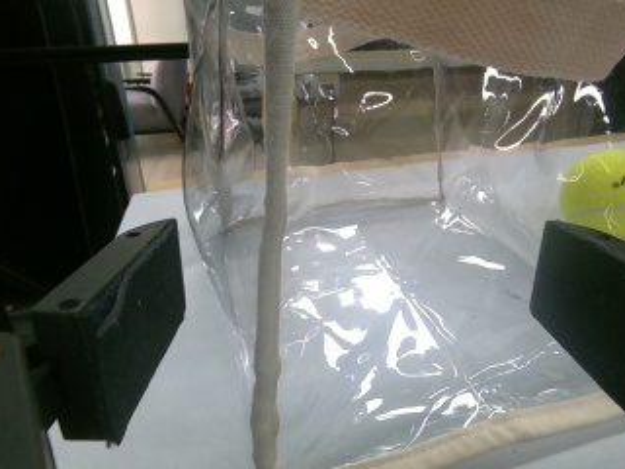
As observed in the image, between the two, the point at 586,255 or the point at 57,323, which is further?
the point at 586,255

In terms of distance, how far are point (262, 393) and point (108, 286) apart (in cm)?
12.2

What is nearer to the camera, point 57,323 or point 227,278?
point 57,323

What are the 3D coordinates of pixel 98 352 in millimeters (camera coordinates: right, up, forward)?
(-33, -18, 65)

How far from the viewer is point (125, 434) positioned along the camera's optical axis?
19.6cm

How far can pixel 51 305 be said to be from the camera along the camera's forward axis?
0.06m

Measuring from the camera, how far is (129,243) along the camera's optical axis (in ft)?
0.28

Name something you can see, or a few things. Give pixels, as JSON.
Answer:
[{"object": "ball", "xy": [614, 192]}]

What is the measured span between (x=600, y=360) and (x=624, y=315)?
0.039ft

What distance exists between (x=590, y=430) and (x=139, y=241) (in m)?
0.19

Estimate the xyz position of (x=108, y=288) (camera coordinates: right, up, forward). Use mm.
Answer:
(-34, -9, 70)

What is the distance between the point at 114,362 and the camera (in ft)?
0.23

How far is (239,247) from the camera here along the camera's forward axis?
32.8 centimetres

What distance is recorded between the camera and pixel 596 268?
0.09 m

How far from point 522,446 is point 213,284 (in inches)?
7.98

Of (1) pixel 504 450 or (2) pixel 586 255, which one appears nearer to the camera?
(2) pixel 586 255

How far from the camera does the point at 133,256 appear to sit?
0.08 m

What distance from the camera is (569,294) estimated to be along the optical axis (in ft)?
0.30
